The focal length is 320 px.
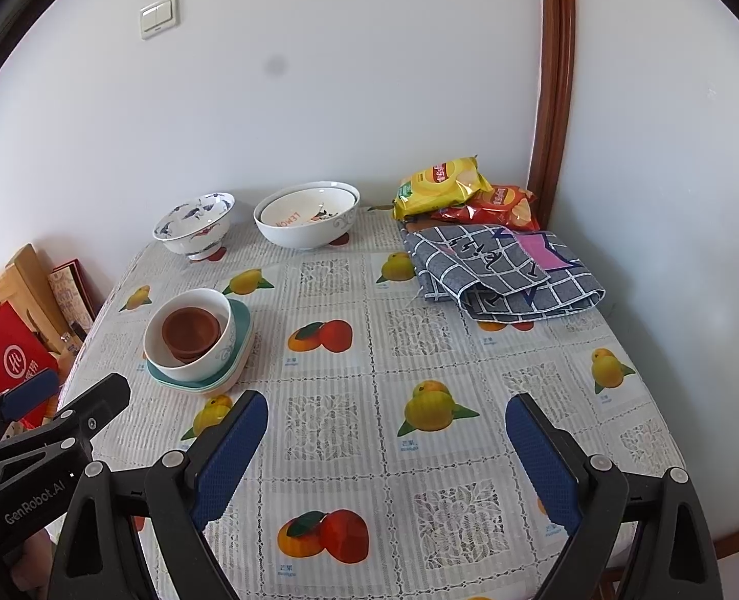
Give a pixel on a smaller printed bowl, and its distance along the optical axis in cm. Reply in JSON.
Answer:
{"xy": [304, 210], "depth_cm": 61.5}

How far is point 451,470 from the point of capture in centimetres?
26.0

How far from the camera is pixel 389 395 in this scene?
13.00 inches

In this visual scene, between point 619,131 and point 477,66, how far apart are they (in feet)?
1.021

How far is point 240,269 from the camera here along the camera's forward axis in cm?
51.4

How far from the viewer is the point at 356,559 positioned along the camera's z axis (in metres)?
0.203

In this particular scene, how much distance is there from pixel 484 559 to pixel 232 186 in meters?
0.748

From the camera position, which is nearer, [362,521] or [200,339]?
[362,521]

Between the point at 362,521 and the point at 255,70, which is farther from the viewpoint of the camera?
the point at 255,70

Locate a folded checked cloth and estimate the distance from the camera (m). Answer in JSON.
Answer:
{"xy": [504, 273], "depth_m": 0.424}

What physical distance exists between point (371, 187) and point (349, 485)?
0.578 meters

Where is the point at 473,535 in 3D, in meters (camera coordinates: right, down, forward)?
(0.089, 0.208, 0.210)

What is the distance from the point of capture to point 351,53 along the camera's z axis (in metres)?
0.470

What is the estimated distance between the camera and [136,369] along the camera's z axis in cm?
36.5

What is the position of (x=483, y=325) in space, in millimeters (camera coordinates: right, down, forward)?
(148, 33, 390)

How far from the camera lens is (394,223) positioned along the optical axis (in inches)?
23.56

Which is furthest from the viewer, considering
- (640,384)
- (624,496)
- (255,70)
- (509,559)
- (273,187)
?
(273,187)

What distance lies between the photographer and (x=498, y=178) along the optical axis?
0.664 m

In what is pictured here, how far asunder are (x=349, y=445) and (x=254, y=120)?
0.604m
